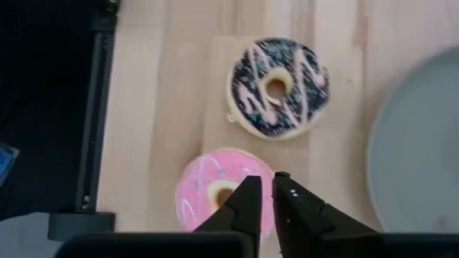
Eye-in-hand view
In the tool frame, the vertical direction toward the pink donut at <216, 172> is down.
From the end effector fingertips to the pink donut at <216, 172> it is 3.3 in.
